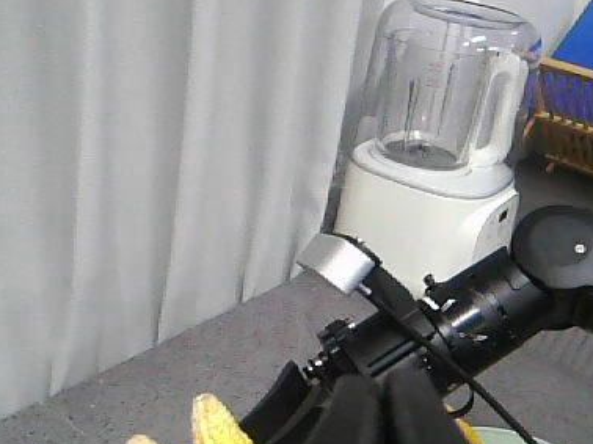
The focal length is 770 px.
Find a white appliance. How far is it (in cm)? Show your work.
Position in the image: (430, 196)
Endpoints: (358, 130), (504, 162)
Size in pixels = sqrt((504 - 358)**2 + (162 - 130)**2) = 149 px
Actual size ~ 19.4 cm
Distance = focal length * actual size / size in pixels = 770 * 19.4 / 149 = 100.3 cm
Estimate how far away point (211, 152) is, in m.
0.781
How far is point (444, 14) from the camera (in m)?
0.909
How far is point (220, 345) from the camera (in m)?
0.843
